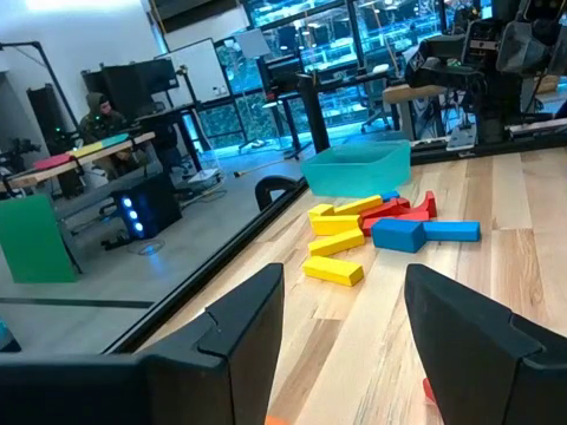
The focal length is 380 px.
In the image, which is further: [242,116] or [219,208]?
[242,116]

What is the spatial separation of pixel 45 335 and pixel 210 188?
7.835 ft

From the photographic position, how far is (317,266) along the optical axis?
0.466 meters

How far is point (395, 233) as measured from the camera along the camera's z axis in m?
0.459

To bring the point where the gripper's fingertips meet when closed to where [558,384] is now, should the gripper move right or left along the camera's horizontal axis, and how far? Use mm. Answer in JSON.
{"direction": "right", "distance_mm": 17}

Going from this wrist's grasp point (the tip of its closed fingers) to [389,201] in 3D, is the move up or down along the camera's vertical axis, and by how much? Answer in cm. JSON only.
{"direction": "up", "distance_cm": 3.7}

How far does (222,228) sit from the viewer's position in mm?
3233

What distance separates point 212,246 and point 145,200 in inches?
36.43

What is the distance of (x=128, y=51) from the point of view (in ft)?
15.808

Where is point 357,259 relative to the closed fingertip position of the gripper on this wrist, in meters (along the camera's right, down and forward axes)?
(0.076, 0.039, 0.373)

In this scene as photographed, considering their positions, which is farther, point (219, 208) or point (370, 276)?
point (219, 208)

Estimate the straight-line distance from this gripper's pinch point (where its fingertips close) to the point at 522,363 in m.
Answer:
0.057

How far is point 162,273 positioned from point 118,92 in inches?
69.44

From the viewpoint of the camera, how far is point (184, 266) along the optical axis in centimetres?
272.6

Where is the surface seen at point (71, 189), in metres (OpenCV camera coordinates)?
(-1.767, -0.192, 3.328)

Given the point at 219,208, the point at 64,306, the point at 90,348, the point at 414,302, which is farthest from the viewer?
the point at 219,208

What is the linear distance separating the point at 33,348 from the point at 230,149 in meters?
3.137

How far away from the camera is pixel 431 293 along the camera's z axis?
84mm

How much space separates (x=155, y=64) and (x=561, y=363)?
14.067ft

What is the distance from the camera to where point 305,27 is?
12.757ft

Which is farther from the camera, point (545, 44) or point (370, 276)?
point (545, 44)

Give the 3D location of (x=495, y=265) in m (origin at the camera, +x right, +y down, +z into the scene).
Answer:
(0.223, 0.055, 0.384)

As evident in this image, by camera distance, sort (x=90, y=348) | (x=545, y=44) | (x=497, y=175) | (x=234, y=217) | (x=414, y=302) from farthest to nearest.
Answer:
(x=234, y=217)
(x=90, y=348)
(x=497, y=175)
(x=545, y=44)
(x=414, y=302)

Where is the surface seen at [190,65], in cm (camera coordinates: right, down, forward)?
(-104.1, -166.5, 442.1)

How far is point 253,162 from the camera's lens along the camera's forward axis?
482.2cm

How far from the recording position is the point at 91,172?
142.52 inches

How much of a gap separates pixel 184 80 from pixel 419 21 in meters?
2.503
